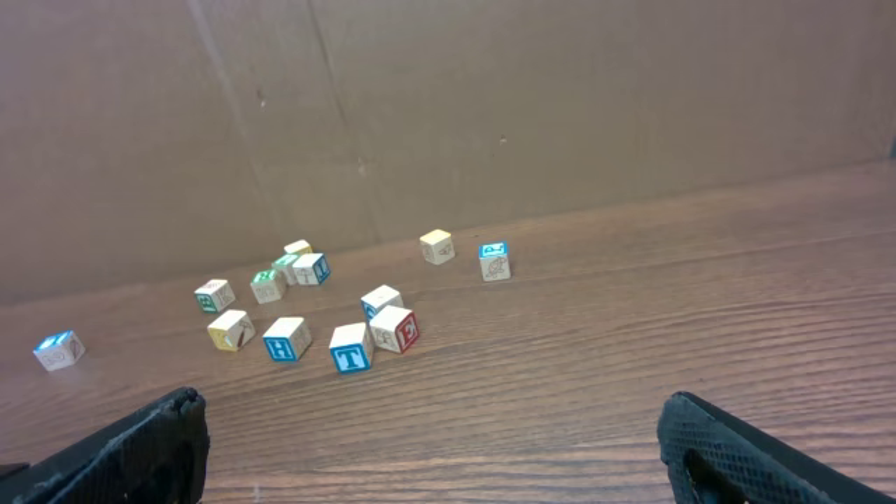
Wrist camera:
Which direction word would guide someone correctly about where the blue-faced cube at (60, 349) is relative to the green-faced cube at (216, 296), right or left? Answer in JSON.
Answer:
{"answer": "left"}
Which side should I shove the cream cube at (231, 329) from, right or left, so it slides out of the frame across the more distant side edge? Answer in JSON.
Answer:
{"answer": "left"}
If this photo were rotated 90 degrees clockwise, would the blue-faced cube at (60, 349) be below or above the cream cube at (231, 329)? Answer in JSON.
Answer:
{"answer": "above"}
